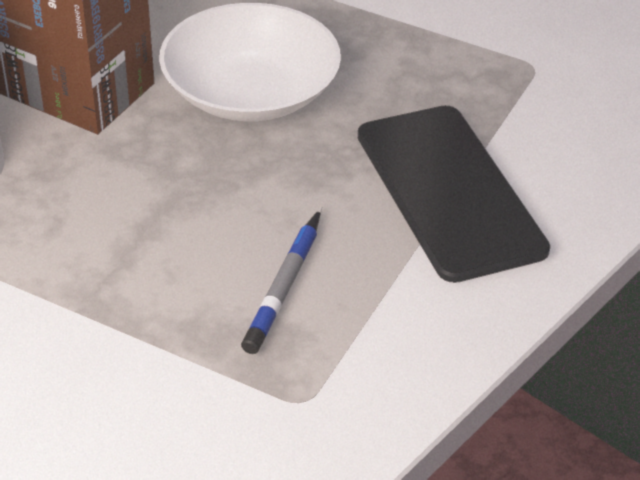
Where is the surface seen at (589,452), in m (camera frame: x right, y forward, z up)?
(0.371, 1.937, -0.292)

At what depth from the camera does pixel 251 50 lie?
991mm

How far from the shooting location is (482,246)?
0.852 m

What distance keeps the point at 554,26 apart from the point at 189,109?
280 millimetres

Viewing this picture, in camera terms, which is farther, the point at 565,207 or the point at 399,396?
the point at 565,207

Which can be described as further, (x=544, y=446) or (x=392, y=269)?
(x=544, y=446)

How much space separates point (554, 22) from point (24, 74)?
0.386 metres

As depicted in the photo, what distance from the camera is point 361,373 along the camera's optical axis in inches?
31.06

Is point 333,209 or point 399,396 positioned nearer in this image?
point 399,396

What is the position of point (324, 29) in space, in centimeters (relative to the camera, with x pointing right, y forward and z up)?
(0.3, 96.9, 14.5)

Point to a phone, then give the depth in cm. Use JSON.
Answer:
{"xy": [452, 194], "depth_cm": 88.5}

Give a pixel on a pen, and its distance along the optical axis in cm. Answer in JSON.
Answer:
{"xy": [281, 286], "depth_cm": 82.1}

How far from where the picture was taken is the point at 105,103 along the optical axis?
0.924m

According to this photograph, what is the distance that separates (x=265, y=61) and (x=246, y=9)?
0.039m

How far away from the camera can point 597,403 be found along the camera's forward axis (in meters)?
1.917

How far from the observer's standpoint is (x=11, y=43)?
919mm

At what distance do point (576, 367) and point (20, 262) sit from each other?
1.196 metres

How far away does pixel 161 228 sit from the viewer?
86.9 centimetres

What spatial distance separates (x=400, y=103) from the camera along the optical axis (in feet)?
3.158
